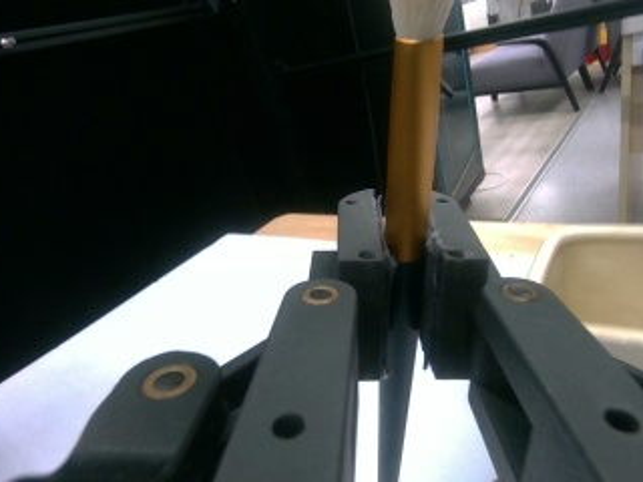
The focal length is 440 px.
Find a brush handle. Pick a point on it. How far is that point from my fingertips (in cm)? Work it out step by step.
Where the fingertips would meet: pixel (397, 266), depth ≈ 11.2 cm
Brush handle: pixel (418, 55), depth ≈ 7.9 cm
Forward = object depth − fingertip depth = 7.9 − 11.2 = -3.3 cm
Right of the fingertips ≈ 0.1 cm
Down from the fingertips ≈ -4.0 cm
Straight-line distance = √(forward² + right² + down²) = √((-3.3)² + 0.1² + (-4.0)²) = 5.2 cm
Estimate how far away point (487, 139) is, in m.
2.893
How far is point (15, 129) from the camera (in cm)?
93.9
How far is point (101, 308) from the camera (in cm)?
111.9
